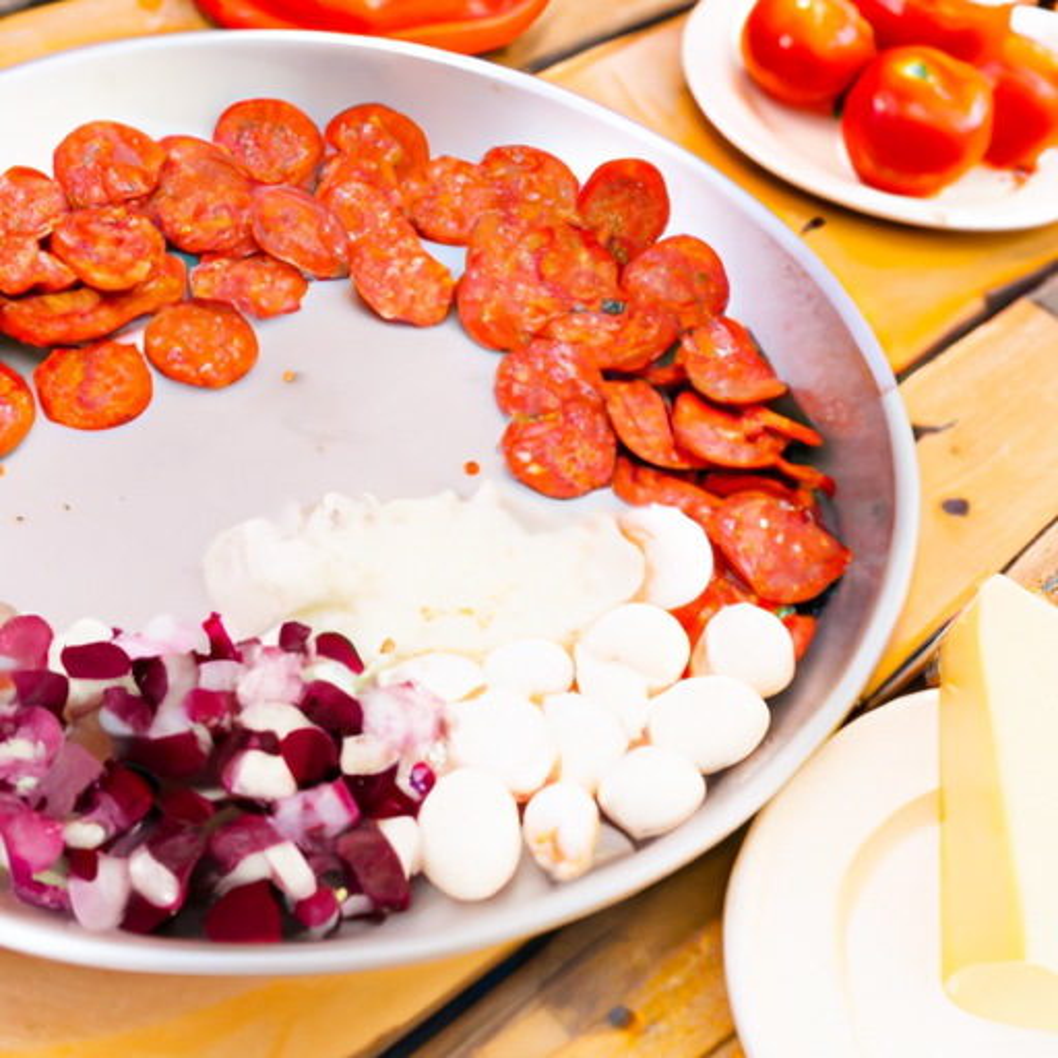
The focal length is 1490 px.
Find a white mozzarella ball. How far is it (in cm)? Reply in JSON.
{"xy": [470, 835], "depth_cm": 37.1}
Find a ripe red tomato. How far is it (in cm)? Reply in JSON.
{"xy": [916, 120], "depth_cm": 52.2}
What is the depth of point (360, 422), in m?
0.472
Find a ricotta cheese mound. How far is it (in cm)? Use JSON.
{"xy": [420, 573], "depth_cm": 43.6}
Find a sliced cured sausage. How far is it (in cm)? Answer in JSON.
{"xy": [94, 385], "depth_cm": 45.6}
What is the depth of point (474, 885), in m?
0.370
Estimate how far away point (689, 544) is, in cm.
44.0
